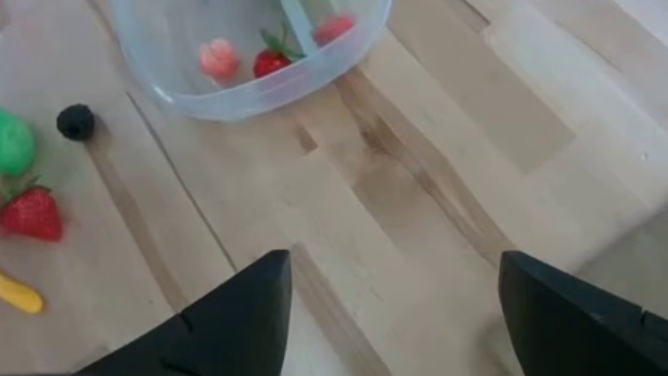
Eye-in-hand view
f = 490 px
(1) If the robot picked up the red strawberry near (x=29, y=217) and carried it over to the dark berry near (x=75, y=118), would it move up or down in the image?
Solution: up
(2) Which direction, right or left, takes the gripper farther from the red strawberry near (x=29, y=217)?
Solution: right
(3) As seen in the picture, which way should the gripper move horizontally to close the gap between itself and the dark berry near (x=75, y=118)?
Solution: left
